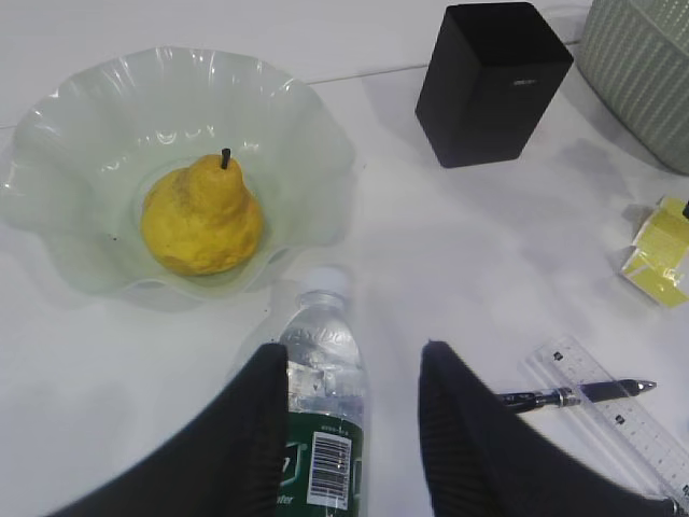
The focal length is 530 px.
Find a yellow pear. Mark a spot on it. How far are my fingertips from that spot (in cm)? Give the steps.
Where the fingertips would meet: at (355, 380), depth ≈ 12.0 cm
Yellow pear: at (201, 220), depth ≈ 30.8 cm
Ahead = object depth - fingertip depth = 30.8 - 12.0 = 18.8 cm
Right of the fingertips ≈ -8.6 cm
Down from the fingertips ≈ -4.4 cm
Distance = sqrt(ahead^2 + right^2 + down^2) = sqrt(18.8^2 + (-8.6)^2 + (-4.4)^2) = 21.1 cm
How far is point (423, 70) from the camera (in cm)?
51.1
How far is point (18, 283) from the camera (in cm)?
33.8
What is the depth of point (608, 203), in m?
0.44
